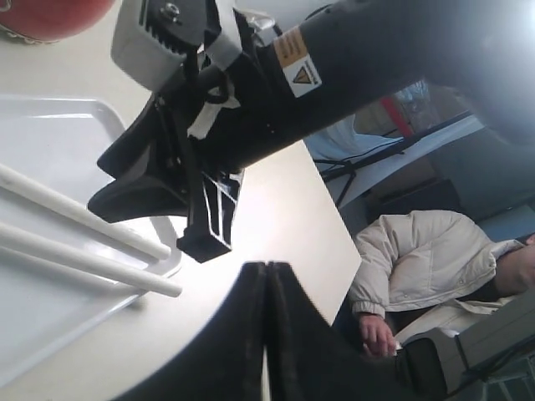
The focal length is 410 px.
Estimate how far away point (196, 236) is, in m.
0.21
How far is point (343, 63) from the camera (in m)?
0.20
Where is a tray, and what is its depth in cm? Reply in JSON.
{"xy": [53, 138], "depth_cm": 36.2}
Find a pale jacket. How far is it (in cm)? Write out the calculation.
Position in the image: (426, 259)
Endpoints: (434, 210), (436, 305)
Apparent size = sqrt((436 - 434)**2 + (305 - 210)**2) = 95 px
Real size ~ 28.8 cm
Depth = focal length * real size / apparent size = 410 * 28.8 / 95 = 124.3 cm
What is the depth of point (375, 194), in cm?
351.1
